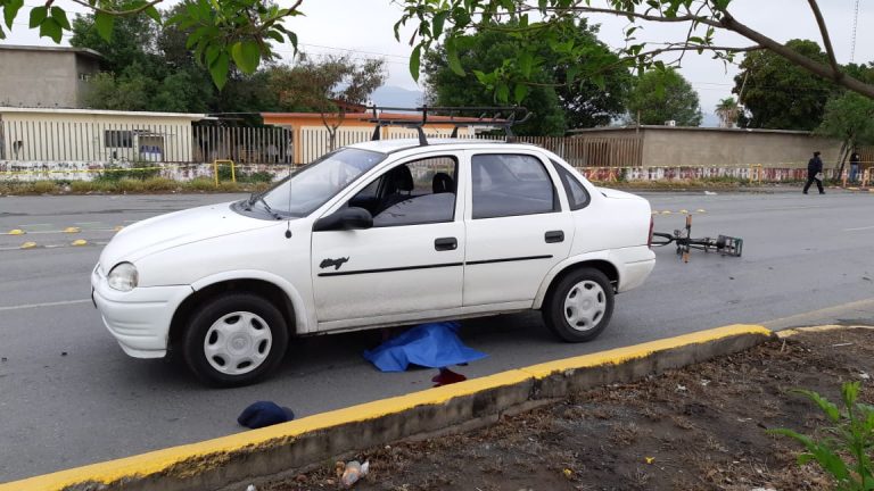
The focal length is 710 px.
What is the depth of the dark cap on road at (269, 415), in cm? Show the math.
Edges: (237, 423), (292, 410)
Real span ≈ 32.7 cm
Span in the image = √((292 - 237)² + (423 - 410)²) = 57 px
Depth = focal length × real span / span in the image = 710 × 32.7 / 57 = 407.3 cm
